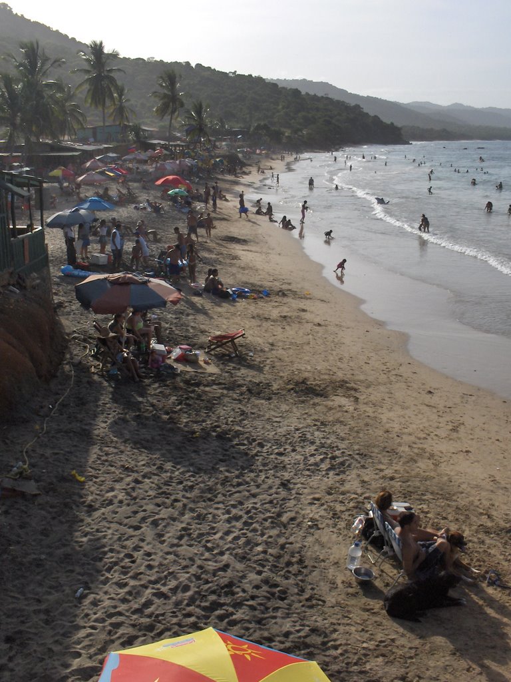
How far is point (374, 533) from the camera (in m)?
6.664
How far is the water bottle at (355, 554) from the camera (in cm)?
621.9
